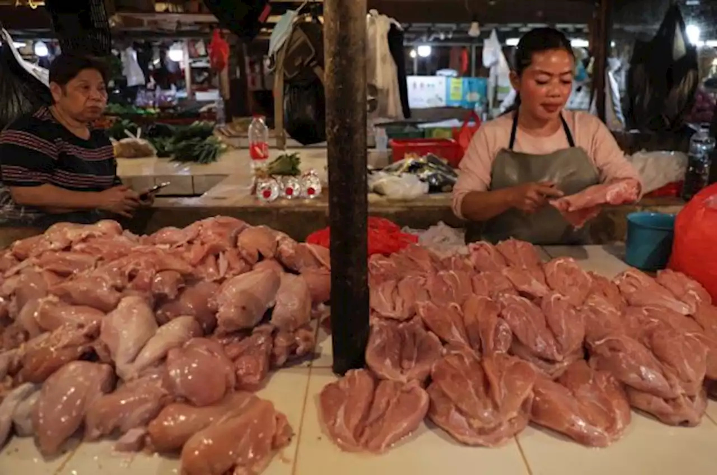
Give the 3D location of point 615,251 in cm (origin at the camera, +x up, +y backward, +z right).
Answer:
(-7, -312, 136)

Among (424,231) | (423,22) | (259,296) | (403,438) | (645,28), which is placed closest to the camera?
(403,438)

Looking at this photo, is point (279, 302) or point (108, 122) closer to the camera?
point (279, 302)

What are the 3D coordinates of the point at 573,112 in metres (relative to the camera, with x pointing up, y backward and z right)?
(0.71, -3.34, 1.22)

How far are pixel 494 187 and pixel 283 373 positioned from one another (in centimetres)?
182

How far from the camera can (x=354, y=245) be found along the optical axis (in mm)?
1806

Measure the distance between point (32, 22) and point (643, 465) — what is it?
945 centimetres

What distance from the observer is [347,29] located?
1644 millimetres

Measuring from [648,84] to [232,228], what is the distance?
14.4 feet

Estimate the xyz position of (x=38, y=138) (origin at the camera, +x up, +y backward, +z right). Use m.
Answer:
(0.59, -3.52, -1.90)

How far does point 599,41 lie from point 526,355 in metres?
5.63

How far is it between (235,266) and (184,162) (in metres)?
5.00

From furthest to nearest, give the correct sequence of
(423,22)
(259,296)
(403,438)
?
1. (423,22)
2. (259,296)
3. (403,438)

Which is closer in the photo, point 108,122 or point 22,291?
point 22,291

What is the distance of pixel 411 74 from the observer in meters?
12.6

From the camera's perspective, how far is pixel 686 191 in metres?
4.14

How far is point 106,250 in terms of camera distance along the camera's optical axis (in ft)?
7.51

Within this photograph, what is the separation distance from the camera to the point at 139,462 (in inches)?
60.8

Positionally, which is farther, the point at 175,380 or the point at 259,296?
the point at 259,296

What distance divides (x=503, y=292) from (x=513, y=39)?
31.8 ft

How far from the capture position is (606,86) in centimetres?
626

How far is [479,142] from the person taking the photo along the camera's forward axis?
10.8ft

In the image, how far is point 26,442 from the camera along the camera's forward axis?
1.63 metres
